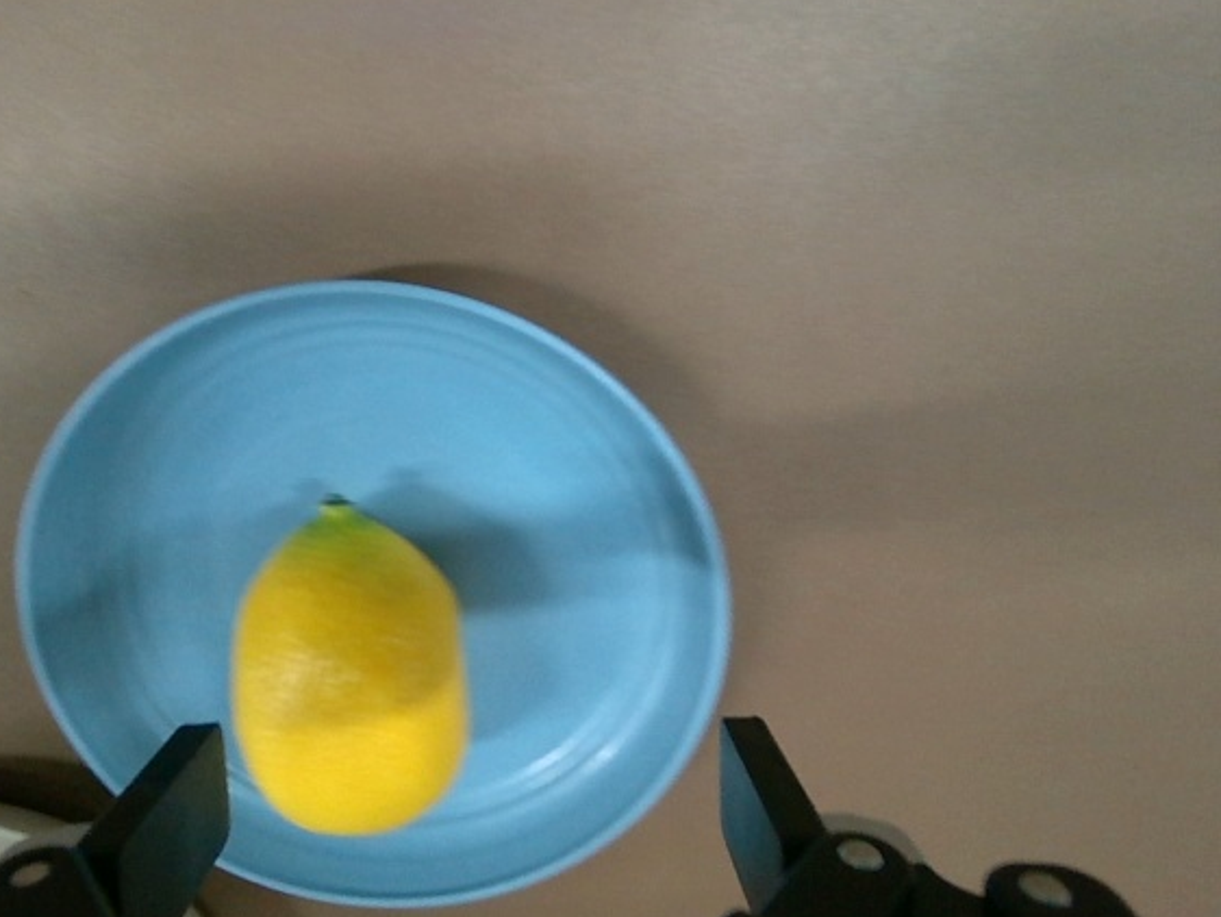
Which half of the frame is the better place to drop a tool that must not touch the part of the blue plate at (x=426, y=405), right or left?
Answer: Right
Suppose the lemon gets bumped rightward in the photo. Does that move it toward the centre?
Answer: Yes
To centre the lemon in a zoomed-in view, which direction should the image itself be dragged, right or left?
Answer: Right
